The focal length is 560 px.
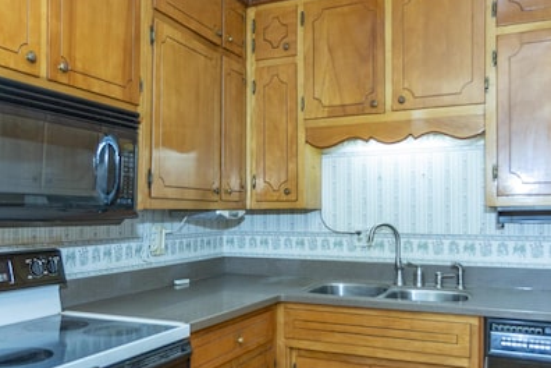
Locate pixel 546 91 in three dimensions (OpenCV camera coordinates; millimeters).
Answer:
(1134, -385, 2449)

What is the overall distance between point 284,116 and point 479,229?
1.12 m

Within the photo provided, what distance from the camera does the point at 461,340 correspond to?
7.39ft

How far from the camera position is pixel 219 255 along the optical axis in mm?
3222

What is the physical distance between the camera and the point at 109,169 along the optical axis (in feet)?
5.78

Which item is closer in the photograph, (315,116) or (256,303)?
(256,303)

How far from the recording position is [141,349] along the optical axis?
1.58m

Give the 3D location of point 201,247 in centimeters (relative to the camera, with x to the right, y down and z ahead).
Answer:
(-41, 35, 305)

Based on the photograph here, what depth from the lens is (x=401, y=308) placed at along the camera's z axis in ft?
7.65

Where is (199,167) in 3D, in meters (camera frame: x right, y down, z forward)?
(-0.34, -0.07, 2.47)

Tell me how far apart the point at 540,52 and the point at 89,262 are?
2.08 metres

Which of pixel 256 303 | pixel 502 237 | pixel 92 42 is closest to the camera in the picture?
pixel 92 42

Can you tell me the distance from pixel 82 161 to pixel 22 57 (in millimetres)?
334

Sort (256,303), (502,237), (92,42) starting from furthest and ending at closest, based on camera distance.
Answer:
(502,237) → (256,303) → (92,42)

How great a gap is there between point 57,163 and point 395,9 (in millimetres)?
1807

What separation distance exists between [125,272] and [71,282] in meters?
0.34

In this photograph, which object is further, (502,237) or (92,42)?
(502,237)

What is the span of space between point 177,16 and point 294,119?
0.84 m

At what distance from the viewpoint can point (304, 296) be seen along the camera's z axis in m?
2.51

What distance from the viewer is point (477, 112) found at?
2.55 meters

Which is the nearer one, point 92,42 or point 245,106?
point 92,42

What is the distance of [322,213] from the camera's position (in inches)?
123

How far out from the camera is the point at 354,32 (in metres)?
2.79
